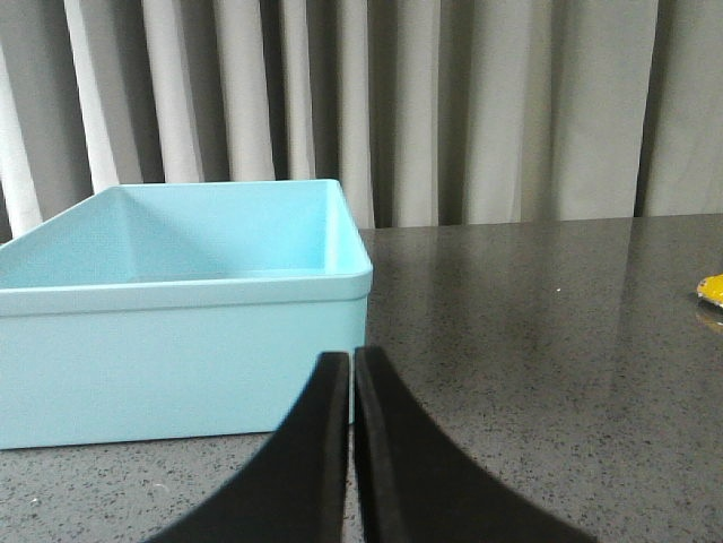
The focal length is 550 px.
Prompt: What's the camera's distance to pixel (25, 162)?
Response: 68.9cm

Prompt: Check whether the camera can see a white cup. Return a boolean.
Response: False

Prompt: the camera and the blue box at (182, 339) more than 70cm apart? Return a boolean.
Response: False

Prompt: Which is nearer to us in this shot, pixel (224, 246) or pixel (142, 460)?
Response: Pixel (142, 460)

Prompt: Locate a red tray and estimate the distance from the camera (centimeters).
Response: No red tray visible

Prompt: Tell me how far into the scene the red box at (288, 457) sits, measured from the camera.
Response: Not found

